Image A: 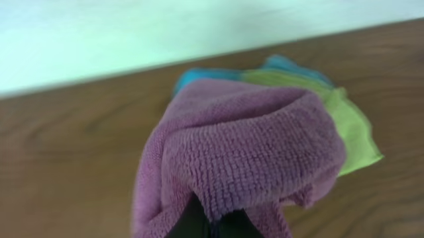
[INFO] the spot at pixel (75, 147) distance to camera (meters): 0.367
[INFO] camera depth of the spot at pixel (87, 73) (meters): 0.420
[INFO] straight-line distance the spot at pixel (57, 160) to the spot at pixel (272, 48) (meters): 0.434
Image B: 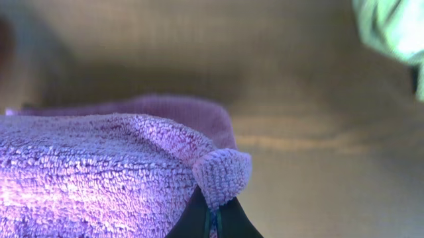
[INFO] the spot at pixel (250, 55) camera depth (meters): 0.296
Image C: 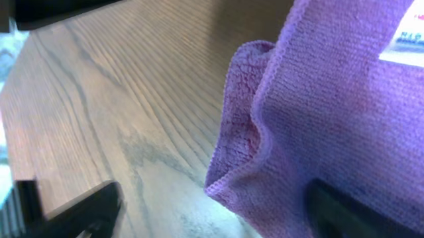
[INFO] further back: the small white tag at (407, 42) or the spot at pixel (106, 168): spot at pixel (106, 168)
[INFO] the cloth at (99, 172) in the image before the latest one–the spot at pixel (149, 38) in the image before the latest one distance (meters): 0.218
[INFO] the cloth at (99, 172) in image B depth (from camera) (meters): 0.146
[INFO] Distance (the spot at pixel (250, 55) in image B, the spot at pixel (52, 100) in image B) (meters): 0.282
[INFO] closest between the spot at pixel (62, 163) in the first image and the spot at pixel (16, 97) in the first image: spot at pixel (62, 163) in the first image
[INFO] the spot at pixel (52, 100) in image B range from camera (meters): 0.295
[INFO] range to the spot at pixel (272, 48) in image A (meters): 0.414
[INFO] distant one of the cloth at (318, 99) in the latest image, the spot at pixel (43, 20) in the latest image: spot at pixel (43, 20) in the latest image
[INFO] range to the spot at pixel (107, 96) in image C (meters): 0.249
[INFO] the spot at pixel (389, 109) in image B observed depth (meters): 0.281
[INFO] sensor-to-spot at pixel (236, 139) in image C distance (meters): 0.094
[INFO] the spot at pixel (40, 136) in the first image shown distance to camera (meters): 0.382
